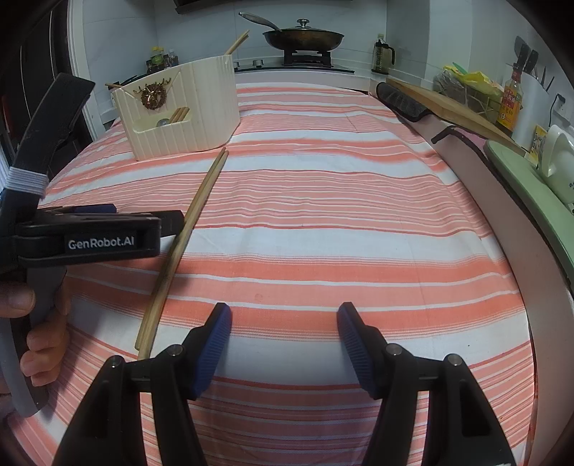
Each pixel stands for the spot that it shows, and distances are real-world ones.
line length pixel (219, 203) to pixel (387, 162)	18.8 centimeters
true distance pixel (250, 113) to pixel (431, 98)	31.7 centimeters
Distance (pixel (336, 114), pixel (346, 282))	32.7 centimeters
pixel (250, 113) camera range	33.9 centimeters
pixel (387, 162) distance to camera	21.8 centimeters
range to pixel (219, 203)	18.5 centimeters
